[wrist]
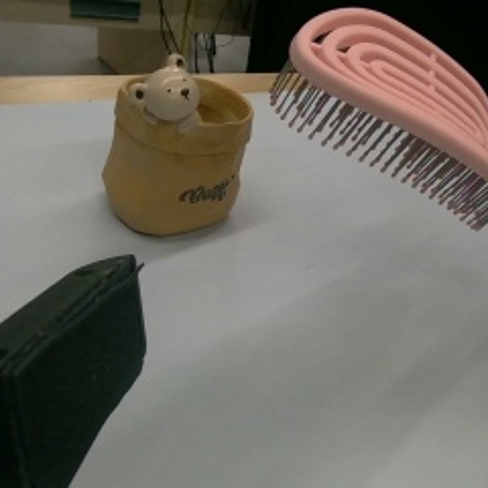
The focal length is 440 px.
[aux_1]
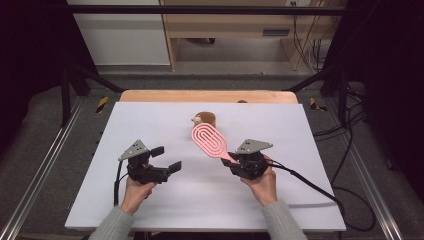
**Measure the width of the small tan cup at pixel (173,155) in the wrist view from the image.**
72 mm

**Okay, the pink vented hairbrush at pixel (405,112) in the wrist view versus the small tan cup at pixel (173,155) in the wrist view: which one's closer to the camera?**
the pink vented hairbrush

